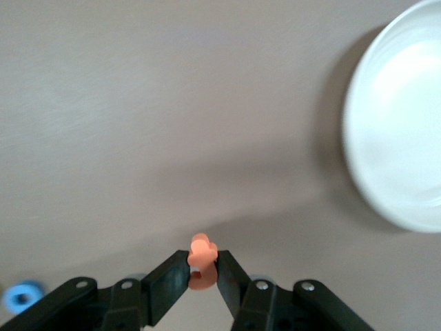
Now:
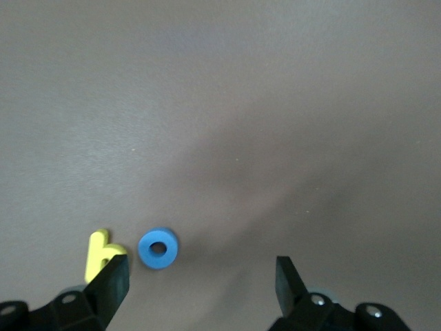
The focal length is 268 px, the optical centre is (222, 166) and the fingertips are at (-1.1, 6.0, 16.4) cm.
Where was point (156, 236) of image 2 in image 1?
[22, 289]
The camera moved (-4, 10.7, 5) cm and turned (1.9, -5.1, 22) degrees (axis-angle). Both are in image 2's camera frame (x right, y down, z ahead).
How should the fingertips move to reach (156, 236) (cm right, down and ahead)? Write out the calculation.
Same point in image 1: (22, 289)
Lens distortion: small
Without the rotation = (22, 289) rotated by (-1.9, 5.1, -22) degrees = (112, 353)
Shift in y = 353 - 236 = 117 px
Pixels from centre = 353 - 166 = 187 px
Depth = (focal length * move down - pixels from centre * move ahead) / shift = (268 * 10.7 - 187 * 5) / 117 = (2867.6 - 935) / 117 = 1932.6 / 117 = 16.5 cm
Right of the camera = (x - centre x) * depth / focal length = (156 - 222) * 16.5 / 268 = -4.1 cm
Down from the camera = (y - centre y) * depth / focal length = (236 - 166) * 16.5 / 268 = 4.3 cm
Offset = (right, down, depth) - fingertips = (-4.1, 4.3, 16.5) - (-1.1, 6.0, 16.4) = (-3.0, -1.7, 0.1) cm
Between the fingers? maybe
